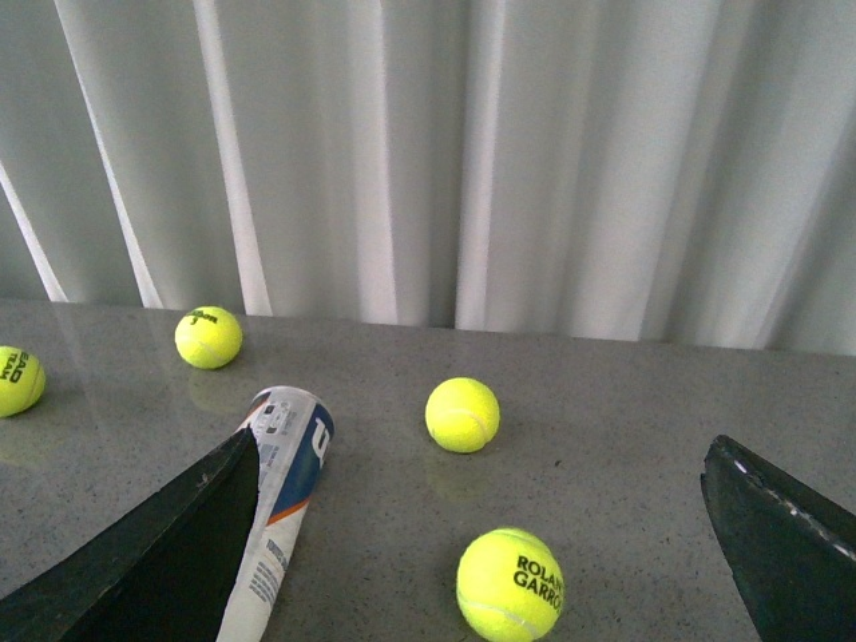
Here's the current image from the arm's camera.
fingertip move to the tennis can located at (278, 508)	11.1 centimetres to the left, 22.0 centimetres down, 17.6 centimetres forward
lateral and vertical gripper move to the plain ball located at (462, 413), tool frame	2.0 centimetres to the right, 22.2 centimetres down
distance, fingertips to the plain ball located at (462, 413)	35.8 centimetres
